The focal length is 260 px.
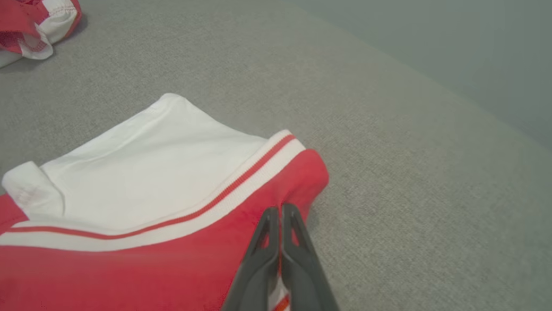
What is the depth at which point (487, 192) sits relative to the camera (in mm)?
159

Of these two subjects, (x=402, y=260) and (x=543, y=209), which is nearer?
(x=402, y=260)

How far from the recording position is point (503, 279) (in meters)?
0.122

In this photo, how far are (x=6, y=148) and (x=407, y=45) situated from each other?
0.604 meters

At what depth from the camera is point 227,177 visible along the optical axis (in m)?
0.149

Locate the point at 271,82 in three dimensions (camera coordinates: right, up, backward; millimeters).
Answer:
(-4, 58, -221)

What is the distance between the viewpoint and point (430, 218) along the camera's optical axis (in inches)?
5.66

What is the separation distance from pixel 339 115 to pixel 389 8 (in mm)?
446

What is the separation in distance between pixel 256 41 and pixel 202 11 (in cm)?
8.8

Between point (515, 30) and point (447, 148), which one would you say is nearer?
point (447, 148)

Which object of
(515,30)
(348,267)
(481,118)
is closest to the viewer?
(348,267)

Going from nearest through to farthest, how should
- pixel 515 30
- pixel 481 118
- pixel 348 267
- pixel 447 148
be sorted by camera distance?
pixel 348 267 → pixel 447 148 → pixel 481 118 → pixel 515 30

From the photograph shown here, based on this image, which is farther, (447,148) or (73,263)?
(447,148)

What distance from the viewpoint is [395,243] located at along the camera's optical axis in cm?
13.4

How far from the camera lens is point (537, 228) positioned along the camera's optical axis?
143 millimetres

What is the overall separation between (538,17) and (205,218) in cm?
50.8

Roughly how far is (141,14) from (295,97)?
209 mm

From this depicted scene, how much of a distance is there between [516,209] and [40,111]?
335 millimetres

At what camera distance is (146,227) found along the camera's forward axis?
0.139m

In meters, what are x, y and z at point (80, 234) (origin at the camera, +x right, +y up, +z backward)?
(-0.108, -0.043, -0.139)

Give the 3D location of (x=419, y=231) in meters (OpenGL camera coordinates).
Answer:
(0.078, -0.041, -0.138)

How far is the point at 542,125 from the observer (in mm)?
412

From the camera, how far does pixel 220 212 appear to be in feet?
0.452
